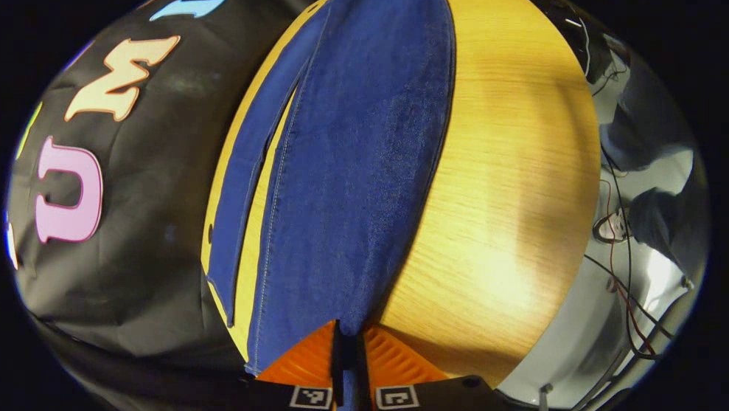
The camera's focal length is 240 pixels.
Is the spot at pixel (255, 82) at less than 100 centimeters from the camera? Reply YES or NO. YES.
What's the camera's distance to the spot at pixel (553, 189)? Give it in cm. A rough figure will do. 8 centimeters.
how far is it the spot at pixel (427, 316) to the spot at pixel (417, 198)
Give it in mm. 70 millimeters.
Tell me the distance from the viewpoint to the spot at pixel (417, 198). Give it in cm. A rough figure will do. 12 centimeters.
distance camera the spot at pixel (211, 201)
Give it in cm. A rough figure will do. 56 centimeters.
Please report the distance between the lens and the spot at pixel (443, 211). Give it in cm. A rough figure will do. 11 centimeters.
